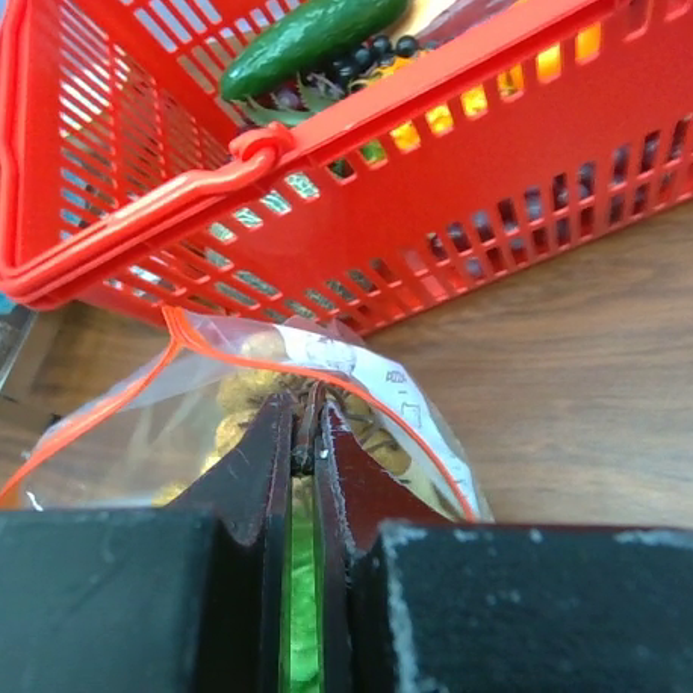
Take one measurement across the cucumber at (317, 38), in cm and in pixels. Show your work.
True span ≈ 4.3 cm
Endpoints: (300, 6), (328, 58)
Span in pixels = √((328 − 300)² + (58 − 6)²) = 59 px
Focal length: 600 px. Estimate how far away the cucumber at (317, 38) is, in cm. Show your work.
Distance from the camera = focal length × true span ÷ span in pixels = 600 × 4.3 ÷ 59 = 43.7 cm
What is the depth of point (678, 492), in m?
0.330
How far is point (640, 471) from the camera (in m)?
0.342
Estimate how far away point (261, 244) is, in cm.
30.1
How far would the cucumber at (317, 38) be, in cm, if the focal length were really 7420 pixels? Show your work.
Distance from the camera = focal length × true span ÷ span in pixels = 7420 × 4.3 ÷ 59 = 540.8 cm
